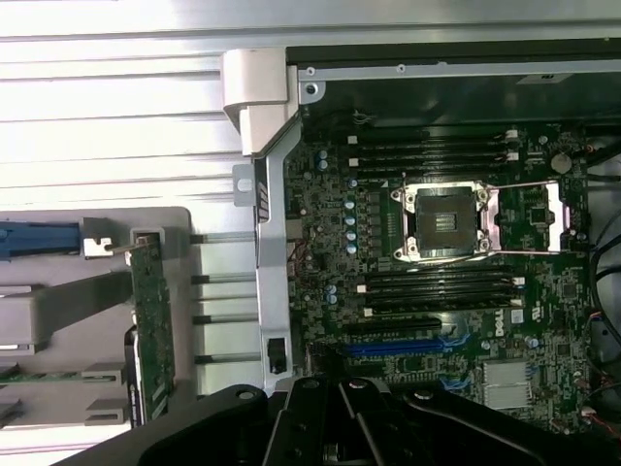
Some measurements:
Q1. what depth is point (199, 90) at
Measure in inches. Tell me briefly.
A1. The distance between the lens and point (199, 90) is 15 in.

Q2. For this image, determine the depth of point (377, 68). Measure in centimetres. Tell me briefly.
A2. Point (377, 68) lies at roughly 21 cm from the camera.

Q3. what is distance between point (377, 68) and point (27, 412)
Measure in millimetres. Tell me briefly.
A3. The estimated distance from point (27, 412) to point (377, 68) is 437 mm.

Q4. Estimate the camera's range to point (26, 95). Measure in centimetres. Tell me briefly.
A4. The range from the camera to point (26, 95) is 37 cm.

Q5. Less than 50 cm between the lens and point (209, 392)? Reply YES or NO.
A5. YES

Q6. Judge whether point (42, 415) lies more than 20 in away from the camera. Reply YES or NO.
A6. NO

